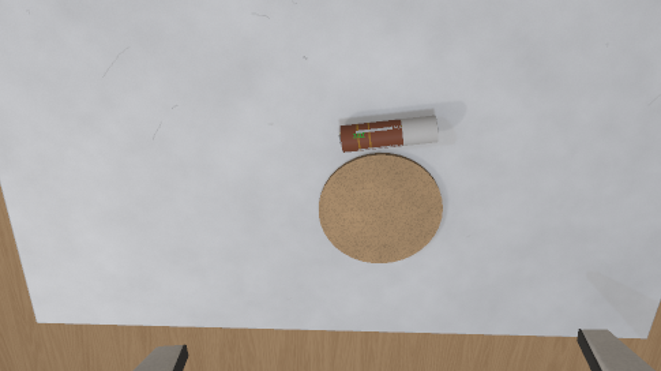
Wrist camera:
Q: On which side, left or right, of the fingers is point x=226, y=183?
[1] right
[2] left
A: 2
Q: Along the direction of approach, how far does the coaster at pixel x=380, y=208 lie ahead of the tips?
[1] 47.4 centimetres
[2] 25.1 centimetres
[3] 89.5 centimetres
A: 2
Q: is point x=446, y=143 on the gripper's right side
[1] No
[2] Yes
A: 2
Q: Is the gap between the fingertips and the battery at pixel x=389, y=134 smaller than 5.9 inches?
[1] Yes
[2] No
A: 2
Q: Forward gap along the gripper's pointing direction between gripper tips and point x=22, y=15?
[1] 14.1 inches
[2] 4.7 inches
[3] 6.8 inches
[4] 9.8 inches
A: 4
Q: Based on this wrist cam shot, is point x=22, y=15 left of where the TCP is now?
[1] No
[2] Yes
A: 2
